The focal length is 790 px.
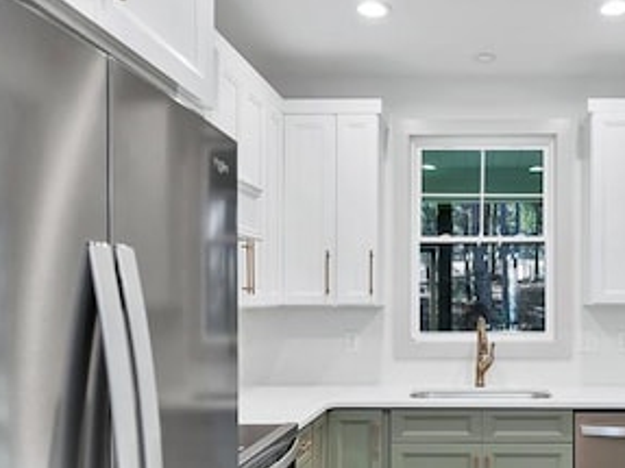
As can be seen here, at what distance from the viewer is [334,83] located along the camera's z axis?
4.63 meters

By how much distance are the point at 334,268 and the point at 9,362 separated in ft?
11.0

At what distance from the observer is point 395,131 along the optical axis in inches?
177

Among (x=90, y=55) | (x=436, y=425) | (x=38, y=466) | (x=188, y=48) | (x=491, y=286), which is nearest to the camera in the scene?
(x=38, y=466)

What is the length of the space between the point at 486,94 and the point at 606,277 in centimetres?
126

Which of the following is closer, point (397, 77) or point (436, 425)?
point (436, 425)

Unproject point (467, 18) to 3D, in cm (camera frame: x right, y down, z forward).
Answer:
(70, -96, 359)

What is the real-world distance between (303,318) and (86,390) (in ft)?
11.6

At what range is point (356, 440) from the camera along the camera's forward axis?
3761mm

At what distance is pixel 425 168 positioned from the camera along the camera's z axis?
4.56 meters

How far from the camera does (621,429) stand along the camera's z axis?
347cm

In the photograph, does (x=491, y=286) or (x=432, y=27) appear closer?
(x=432, y=27)

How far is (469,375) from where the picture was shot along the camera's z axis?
4341mm

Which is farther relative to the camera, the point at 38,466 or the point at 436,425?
the point at 436,425

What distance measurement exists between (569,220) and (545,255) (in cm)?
24

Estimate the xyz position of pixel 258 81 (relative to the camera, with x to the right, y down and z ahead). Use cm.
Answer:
(-22, -67, 373)

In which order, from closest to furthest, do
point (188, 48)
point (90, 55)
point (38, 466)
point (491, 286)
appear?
1. point (38, 466)
2. point (90, 55)
3. point (188, 48)
4. point (491, 286)

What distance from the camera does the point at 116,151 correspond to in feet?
3.80

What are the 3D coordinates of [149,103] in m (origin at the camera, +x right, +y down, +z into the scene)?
(-0.23, -0.19, 1.27)

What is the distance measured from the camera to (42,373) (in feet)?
3.09

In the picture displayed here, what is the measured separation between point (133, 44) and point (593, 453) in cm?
300

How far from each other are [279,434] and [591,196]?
87.7 inches

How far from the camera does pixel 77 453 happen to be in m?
0.99
